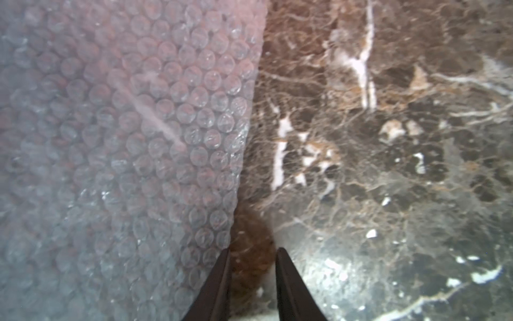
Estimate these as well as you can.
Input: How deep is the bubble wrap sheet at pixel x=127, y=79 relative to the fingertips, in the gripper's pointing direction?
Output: That'd be 40 millimeters.
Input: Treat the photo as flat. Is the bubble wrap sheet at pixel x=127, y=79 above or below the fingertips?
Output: In the photo, the bubble wrap sheet at pixel x=127, y=79 is above the fingertips.
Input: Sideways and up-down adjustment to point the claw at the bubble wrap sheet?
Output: Adjust 67 millimeters to the left and 78 millimeters up.
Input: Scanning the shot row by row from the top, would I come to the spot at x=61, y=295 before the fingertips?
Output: No.
